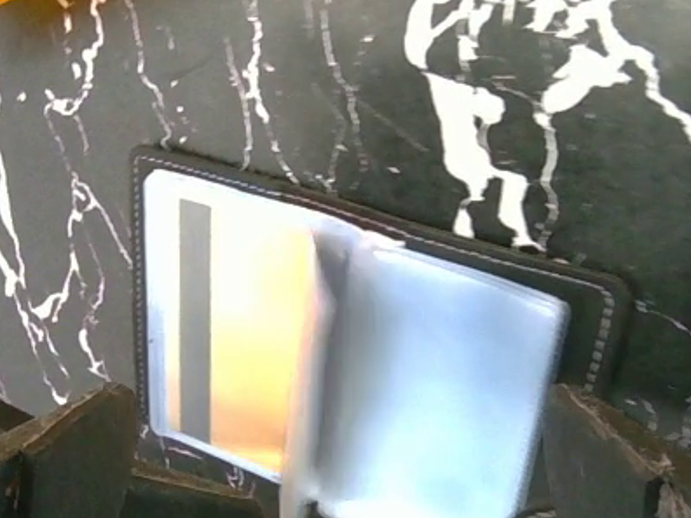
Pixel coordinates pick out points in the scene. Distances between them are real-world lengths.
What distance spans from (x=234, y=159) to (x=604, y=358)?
121 mm

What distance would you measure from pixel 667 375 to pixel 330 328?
0.303 feet

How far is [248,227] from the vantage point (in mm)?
225

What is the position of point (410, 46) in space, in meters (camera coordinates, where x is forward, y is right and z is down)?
(0.190, 0.016, -0.052)

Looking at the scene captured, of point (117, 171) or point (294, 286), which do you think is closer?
point (294, 286)

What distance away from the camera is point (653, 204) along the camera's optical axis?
16.8cm

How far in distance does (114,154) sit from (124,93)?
0.022 metres

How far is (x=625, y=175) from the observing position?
0.558 feet

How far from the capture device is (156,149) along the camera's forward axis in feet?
0.799

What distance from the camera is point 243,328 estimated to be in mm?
236

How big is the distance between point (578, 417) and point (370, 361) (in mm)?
100

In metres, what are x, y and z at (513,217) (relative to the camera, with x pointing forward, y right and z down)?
(0.187, 0.042, -0.010)

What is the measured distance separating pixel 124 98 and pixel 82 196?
0.044 meters

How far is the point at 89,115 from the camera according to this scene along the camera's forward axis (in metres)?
0.259

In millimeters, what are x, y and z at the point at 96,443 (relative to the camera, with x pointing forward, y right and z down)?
(125, -41, 31)

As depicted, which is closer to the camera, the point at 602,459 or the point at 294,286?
the point at 602,459

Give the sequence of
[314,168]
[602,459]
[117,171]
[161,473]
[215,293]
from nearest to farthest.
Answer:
[602,459]
[161,473]
[314,168]
[215,293]
[117,171]

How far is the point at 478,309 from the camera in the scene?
0.191 meters

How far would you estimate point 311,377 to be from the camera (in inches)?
8.88

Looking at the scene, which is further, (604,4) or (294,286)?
(294,286)

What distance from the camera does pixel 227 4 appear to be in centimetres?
21.7

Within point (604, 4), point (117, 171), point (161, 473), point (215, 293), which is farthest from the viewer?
point (117, 171)

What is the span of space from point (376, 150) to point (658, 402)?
0.096 m
